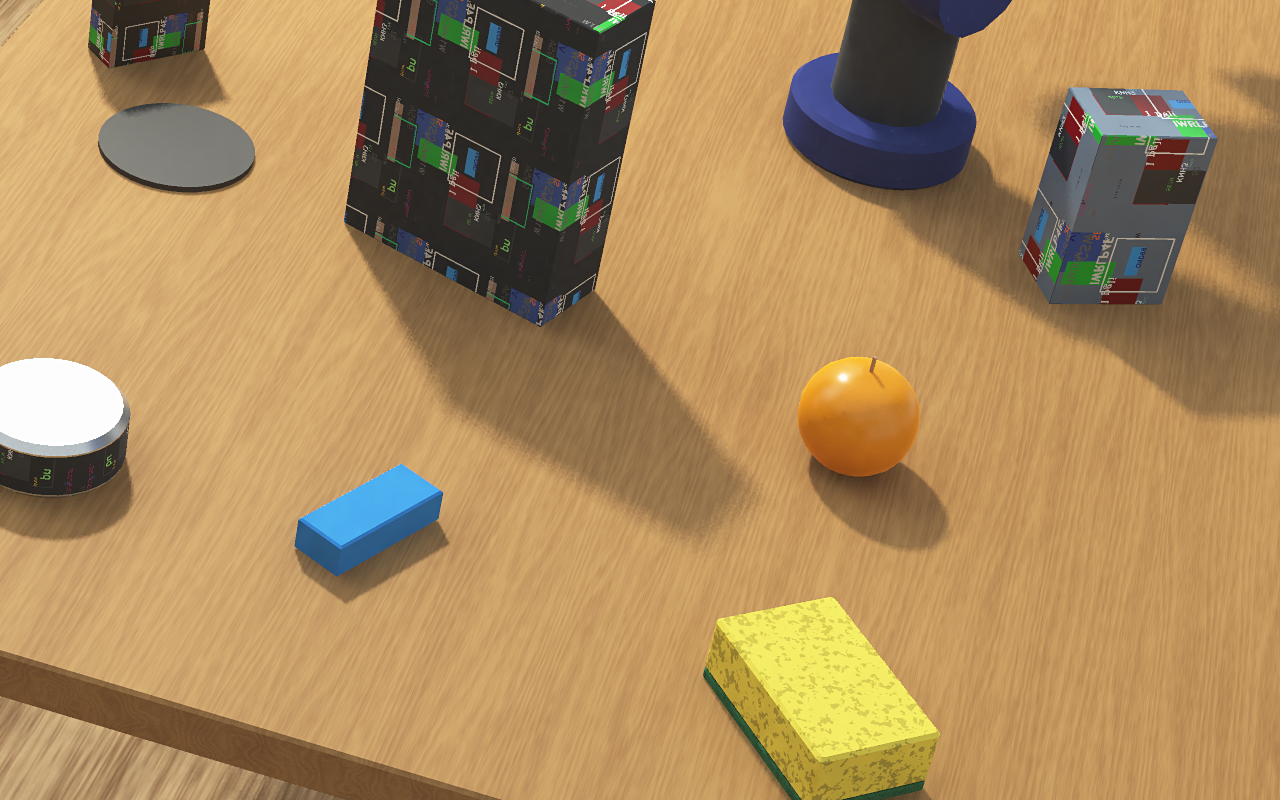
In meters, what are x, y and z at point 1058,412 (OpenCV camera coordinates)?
(0.254, 0.008, 1.862)

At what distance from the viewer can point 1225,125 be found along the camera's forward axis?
2198 mm

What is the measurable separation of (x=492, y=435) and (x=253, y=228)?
23.2 cm

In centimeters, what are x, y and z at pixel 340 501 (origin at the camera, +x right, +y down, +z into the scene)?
(-15.9, 5.4, 163.0)

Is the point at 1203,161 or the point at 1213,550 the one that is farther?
the point at 1203,161

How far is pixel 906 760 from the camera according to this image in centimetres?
153.8

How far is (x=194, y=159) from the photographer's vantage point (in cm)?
190.5

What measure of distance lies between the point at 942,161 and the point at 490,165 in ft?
1.22

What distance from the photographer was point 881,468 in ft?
5.73

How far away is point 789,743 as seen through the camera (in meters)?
1.53

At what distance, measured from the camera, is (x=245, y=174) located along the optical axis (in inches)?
75.10

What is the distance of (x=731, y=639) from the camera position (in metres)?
1.57

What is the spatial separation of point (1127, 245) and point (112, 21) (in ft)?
2.17

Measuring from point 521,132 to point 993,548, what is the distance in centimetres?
36.2

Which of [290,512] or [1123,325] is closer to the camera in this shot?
[290,512]

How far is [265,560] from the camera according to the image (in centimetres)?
161.3

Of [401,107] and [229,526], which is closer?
[229,526]
